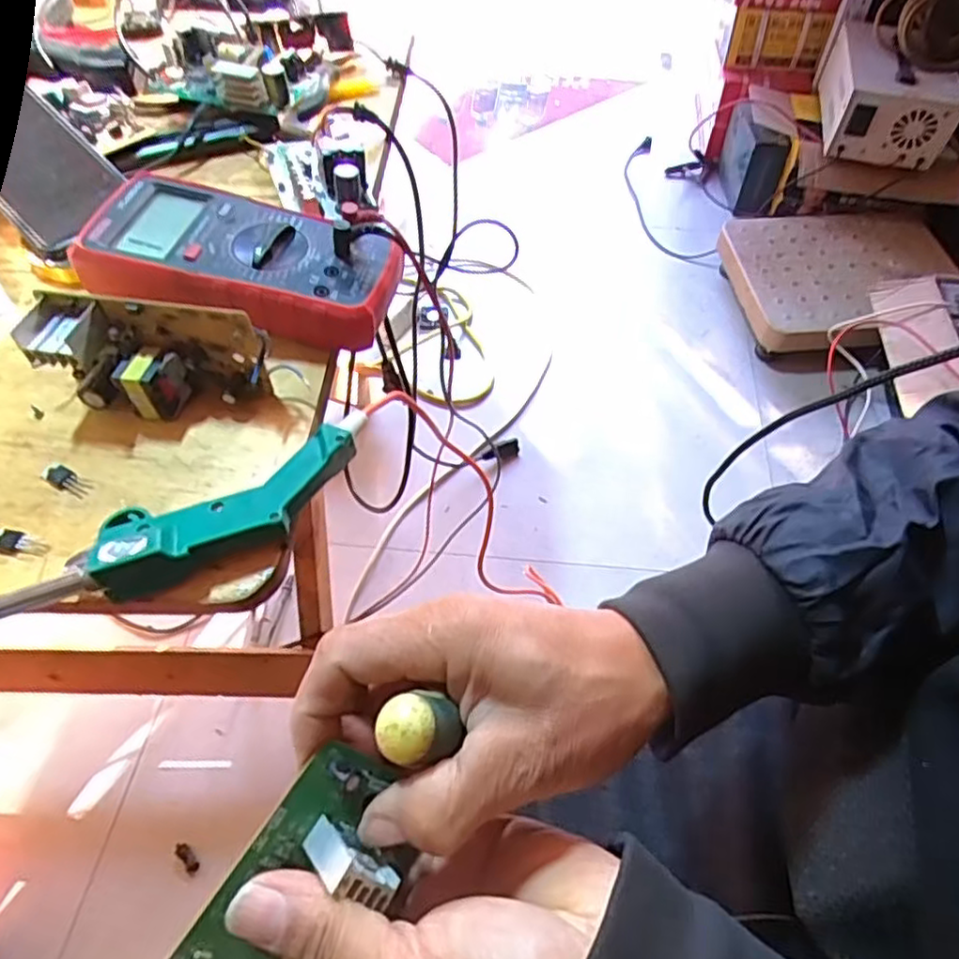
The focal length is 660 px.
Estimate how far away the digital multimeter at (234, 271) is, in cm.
41.6
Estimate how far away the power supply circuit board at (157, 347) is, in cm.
36.4
